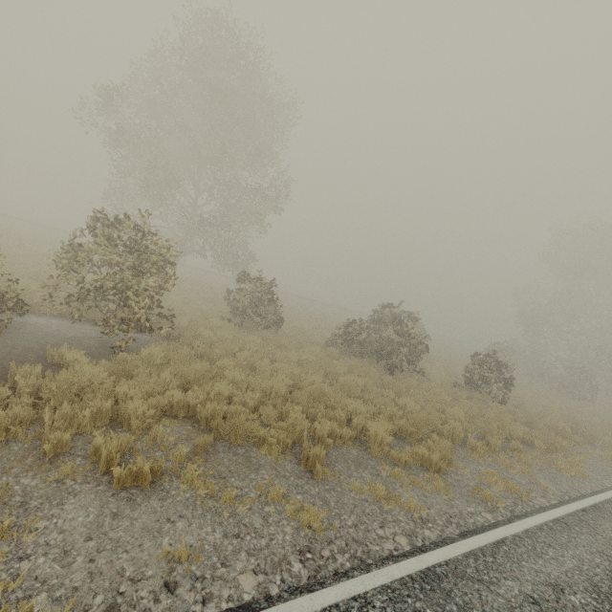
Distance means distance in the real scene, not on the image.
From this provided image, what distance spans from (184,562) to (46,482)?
192 cm

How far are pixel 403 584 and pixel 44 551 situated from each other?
12.2 ft

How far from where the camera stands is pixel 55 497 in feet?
11.3

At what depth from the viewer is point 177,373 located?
24.6 feet

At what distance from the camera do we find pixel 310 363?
39.1 feet

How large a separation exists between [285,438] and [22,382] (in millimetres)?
4647

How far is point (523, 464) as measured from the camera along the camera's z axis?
864 centimetres

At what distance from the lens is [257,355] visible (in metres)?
10.9

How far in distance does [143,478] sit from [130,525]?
59 cm

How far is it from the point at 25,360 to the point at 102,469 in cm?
433

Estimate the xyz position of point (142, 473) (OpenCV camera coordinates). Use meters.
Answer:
(-2.11, 2.16, 3.94)

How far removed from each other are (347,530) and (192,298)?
1625cm

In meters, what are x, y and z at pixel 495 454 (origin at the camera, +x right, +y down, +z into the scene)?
(5.44, 4.26, 8.77)

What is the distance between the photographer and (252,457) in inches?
207

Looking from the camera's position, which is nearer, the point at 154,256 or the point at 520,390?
the point at 154,256

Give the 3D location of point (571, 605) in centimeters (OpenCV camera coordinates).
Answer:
(334, 377, 385)

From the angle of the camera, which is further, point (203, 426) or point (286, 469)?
point (203, 426)

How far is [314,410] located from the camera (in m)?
7.87

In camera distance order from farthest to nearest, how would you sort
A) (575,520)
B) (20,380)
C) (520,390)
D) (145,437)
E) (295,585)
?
1. (520,390)
2. (575,520)
3. (20,380)
4. (145,437)
5. (295,585)

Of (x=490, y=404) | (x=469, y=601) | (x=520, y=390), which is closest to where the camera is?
(x=469, y=601)

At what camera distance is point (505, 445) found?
984 cm

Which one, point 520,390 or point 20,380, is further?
point 520,390
